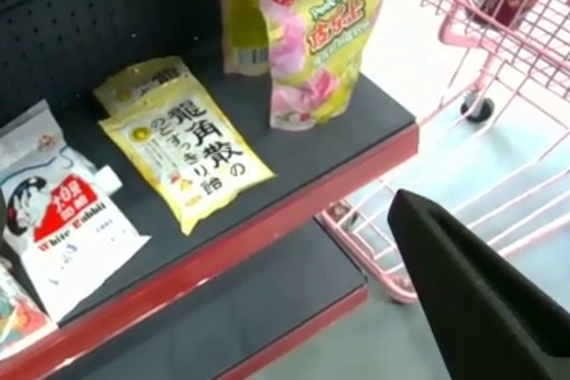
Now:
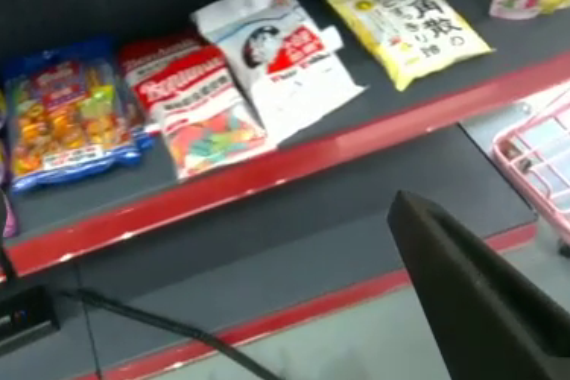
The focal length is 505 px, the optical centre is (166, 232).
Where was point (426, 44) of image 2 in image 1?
[206, 178]
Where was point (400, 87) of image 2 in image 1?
[186, 230]
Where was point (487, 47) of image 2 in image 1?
[268, 172]
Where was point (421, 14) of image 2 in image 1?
[200, 140]
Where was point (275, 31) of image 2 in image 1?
[42, 183]
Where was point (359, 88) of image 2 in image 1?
[142, 239]
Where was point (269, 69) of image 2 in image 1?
[37, 234]
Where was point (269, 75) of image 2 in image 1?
[37, 242]
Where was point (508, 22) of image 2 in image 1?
[289, 133]
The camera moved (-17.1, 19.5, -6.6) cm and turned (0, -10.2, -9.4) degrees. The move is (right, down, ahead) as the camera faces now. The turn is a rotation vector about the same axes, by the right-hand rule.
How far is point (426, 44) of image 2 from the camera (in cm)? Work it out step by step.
In image 1: (206, 178)
Lens distortion: small
Corrected for the turn = (206, 178) rotated by (0, 10.2, 9.4) degrees = (307, 191)
Disparity in y = 191 - 44 = 147 px
Pixels from centre = 191 - 232 = -41 px
Depth = (focal length · move down - pixels from centre · move ahead) / disparity = (505 · 19.5 - (-41) · (-6.6)) / 147 = (9847.5 - 270.6) / 147 = 9576.9 / 147 = 65.1 cm
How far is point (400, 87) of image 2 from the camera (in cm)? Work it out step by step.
In image 1: (186, 230)
Lens distortion: small
Corrected for the turn = (186, 230) rotated by (0, 10.2, 9.4) degrees = (277, 241)
Disparity in y = 241 - 87 = 154 px
Pixels from centre = 241 - 232 = 9 px
Depth = (focal length · move down - pixels from centre · move ahead) / disparity = (505 · 19.5 - 9 · (-6.6)) / 154 = (9847.5 - (-59.4)) / 154 = 9906.9 / 154 = 64.3 cm
